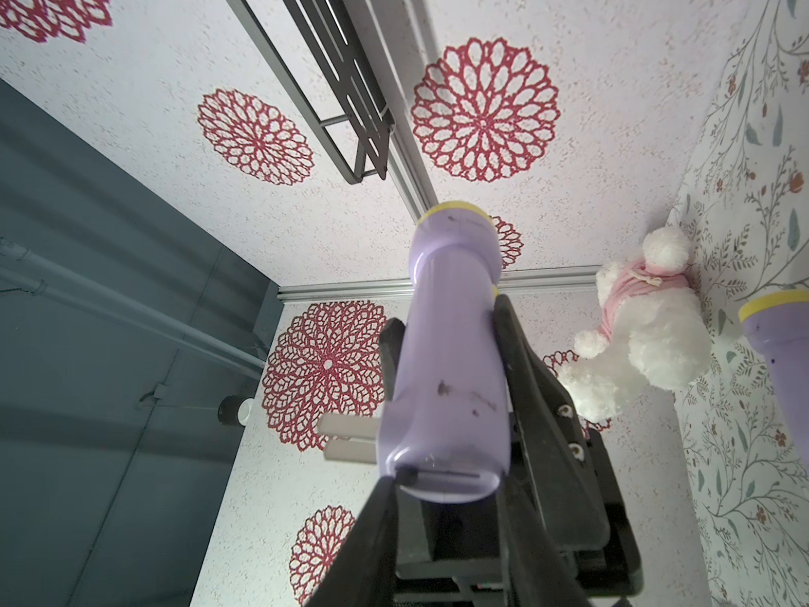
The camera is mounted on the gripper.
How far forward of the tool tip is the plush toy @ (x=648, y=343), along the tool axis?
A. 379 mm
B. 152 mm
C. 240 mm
C

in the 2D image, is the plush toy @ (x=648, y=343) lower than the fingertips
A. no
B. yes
A

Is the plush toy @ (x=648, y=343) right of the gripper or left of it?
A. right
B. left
A

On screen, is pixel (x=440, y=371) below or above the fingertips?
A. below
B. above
B

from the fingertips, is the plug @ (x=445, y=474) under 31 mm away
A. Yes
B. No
A

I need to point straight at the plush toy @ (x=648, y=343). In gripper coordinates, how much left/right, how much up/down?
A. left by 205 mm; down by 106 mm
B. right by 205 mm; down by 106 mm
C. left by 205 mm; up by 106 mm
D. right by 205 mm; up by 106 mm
B

